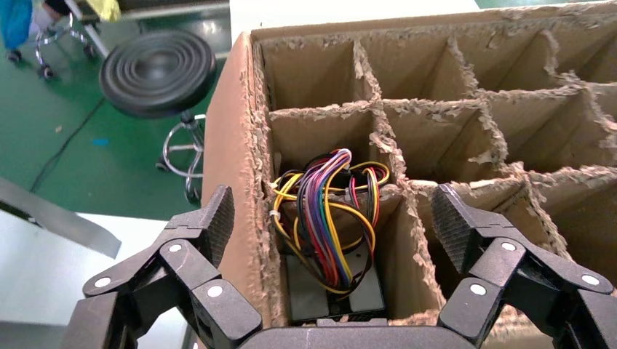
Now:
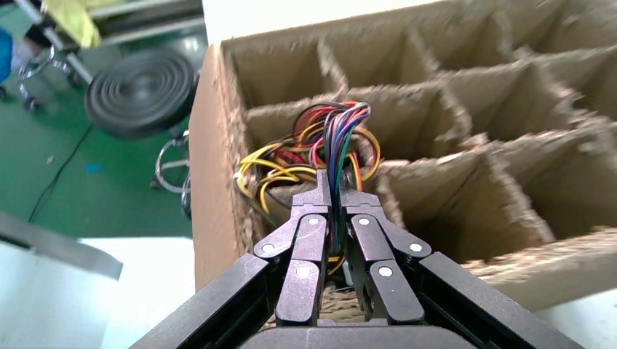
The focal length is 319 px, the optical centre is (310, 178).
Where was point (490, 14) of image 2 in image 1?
[536, 33]
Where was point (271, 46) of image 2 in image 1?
[303, 42]
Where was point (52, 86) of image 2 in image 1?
[67, 56]
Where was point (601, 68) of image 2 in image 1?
out of view
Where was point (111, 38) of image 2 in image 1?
[131, 13]
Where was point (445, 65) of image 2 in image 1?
[481, 81]
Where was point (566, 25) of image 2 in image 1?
[614, 53]
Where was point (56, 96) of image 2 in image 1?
[70, 66]
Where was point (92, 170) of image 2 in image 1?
[99, 144]
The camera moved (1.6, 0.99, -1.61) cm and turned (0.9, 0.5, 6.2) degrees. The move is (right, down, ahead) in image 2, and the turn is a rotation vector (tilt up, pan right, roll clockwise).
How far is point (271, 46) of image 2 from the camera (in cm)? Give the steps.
In image 1: (303, 42)
Lens distortion: small
Corrected for the turn = (303, 42) rotated by (-0.9, -0.5, -6.2) degrees = (286, 50)
Parallax in x = 286 − 271 = 15 px
Pixels from centre = 286 − 310 = -24 px
Depth = (focal length × move right − pixels from centre × move ahead) / parallax = (319 × 1.6 − (-24) × (-1.61)) / 15 = (510.4 − 38.64) / 15 = 471.76 / 15 = 31.5 cm
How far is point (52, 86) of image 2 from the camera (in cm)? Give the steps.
In image 1: (67, 56)
Lens distortion: small
Corrected for the turn = (67, 56) rotated by (-0.9, -0.5, -6.2) degrees = (52, 88)
Parallax in y = 88 − 86 = 2 px, too small to triangulate
Depth ≈ 174.0 cm
